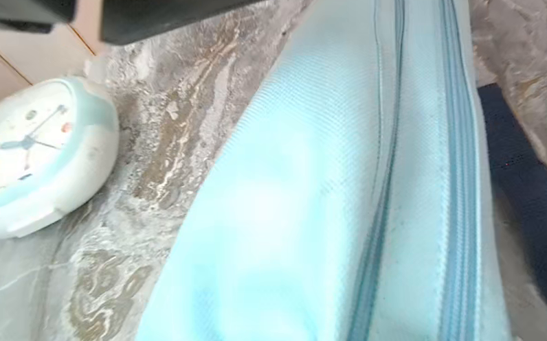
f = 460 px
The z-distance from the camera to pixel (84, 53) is 45.1 cm.
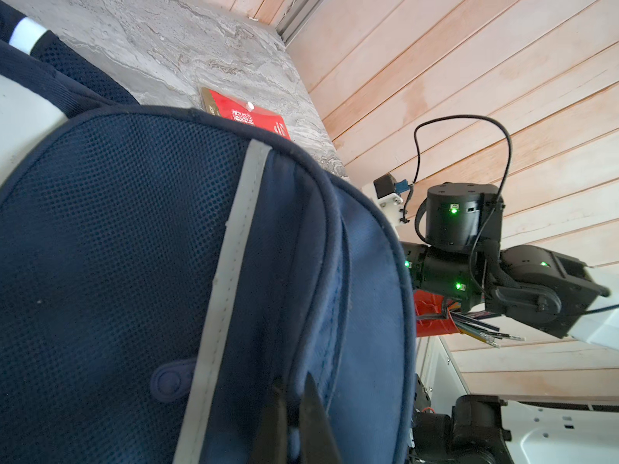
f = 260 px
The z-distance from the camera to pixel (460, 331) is 47.1 cm.
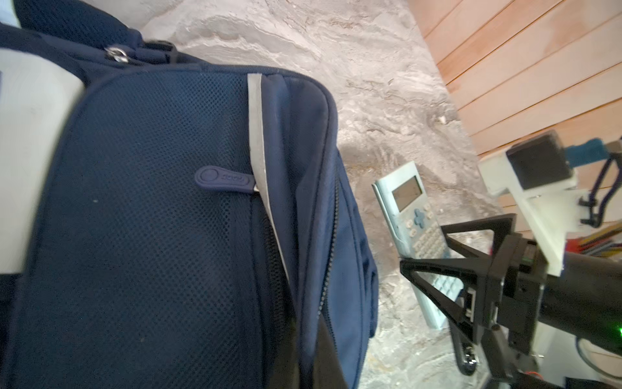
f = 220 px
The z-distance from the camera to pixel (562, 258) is 17.0 cm.
